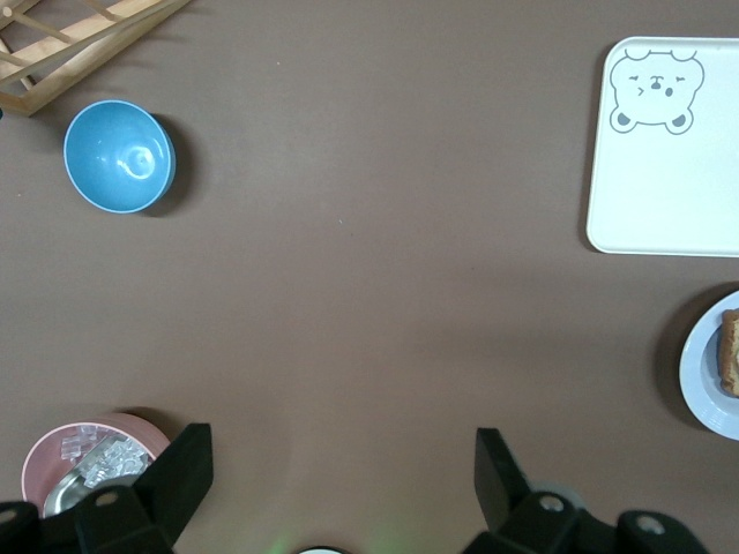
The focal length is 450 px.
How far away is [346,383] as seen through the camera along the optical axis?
2.089ft

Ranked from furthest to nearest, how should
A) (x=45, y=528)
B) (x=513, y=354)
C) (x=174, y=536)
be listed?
(x=513, y=354), (x=174, y=536), (x=45, y=528)

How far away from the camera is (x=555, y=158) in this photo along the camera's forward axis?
578 millimetres

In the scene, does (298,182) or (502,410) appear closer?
(298,182)

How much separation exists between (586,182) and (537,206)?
68mm

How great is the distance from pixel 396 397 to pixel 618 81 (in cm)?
50.6

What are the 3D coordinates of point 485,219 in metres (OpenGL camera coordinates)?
(0.149, 0.083, -0.594)

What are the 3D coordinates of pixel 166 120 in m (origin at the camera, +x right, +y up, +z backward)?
(-0.271, 0.212, -0.584)

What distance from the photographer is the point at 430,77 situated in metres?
0.57

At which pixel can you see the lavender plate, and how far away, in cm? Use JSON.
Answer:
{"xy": [703, 371], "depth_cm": 59.5}

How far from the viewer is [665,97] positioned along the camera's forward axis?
560mm

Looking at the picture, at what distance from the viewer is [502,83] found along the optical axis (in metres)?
0.56

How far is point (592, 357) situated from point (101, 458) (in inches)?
27.26

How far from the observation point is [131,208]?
0.57m

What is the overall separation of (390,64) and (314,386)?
1.457 ft

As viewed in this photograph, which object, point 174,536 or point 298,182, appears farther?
point 298,182

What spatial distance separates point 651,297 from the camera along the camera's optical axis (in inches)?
23.81

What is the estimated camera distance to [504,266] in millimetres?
603
